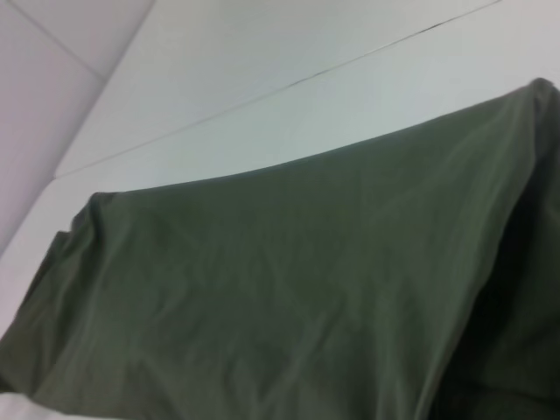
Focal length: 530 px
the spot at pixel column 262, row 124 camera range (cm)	51.3
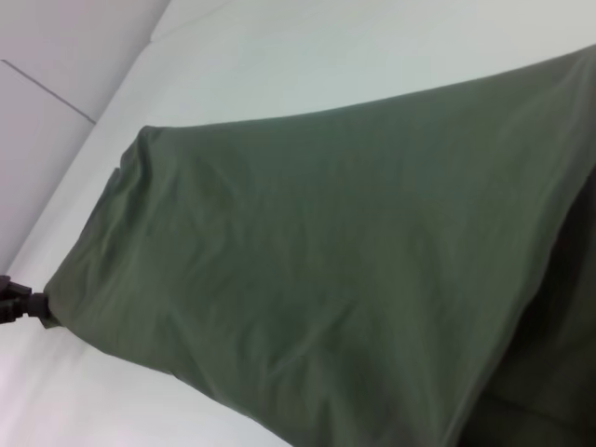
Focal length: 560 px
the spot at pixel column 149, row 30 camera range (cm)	100.7
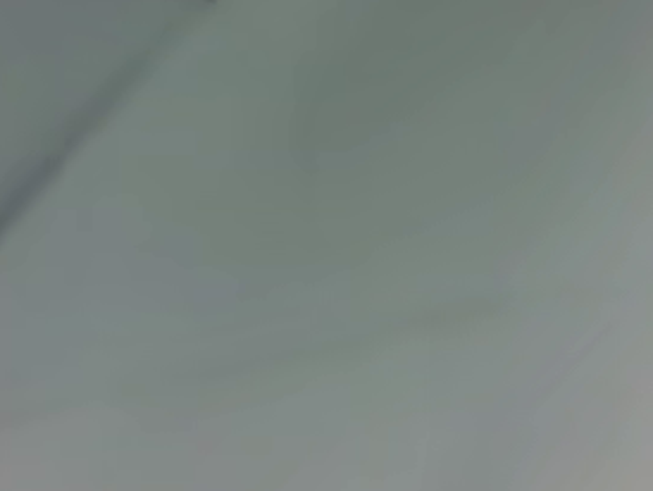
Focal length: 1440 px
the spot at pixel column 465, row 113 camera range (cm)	82.7
